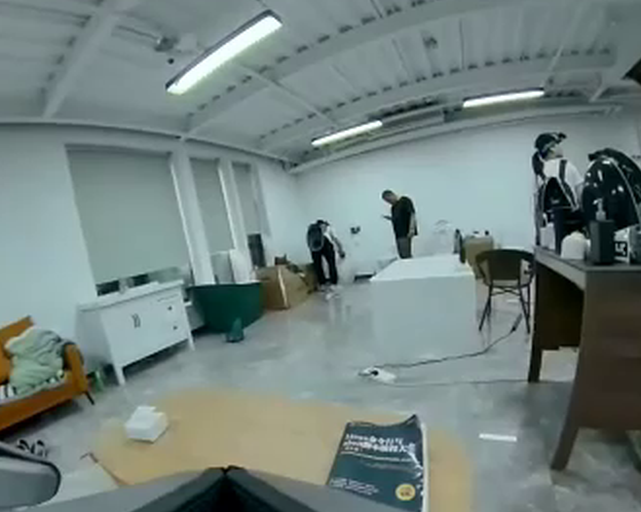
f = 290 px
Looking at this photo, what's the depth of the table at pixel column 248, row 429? approx. 0.69 m
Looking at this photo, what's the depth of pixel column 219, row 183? approx. 4.58 m
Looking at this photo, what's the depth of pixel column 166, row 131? approx. 3.33 m
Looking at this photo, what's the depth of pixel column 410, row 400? approx. 1.56 m
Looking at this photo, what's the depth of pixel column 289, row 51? approx. 2.92 m
